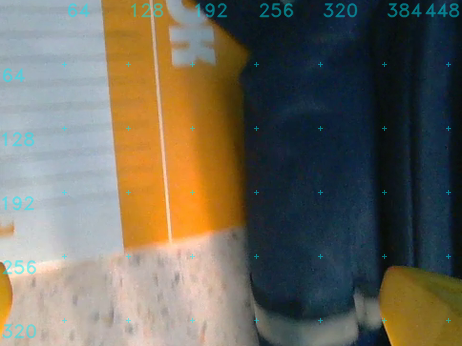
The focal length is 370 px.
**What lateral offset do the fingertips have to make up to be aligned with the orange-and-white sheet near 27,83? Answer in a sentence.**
The side offset from the fingertips to the orange-and-white sheet near 27,83 works out to 2.2 inches left.

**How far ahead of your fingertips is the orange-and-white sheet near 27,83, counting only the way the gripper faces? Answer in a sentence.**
Along the gripper's pointing direction, the orange-and-white sheet near 27,83 lies ahead of the fingertips by 2.0 inches.

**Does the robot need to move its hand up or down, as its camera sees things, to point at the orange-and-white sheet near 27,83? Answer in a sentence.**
To point right at the orange-and-white sheet near 27,83, the image-frame shift for the gripper is up.

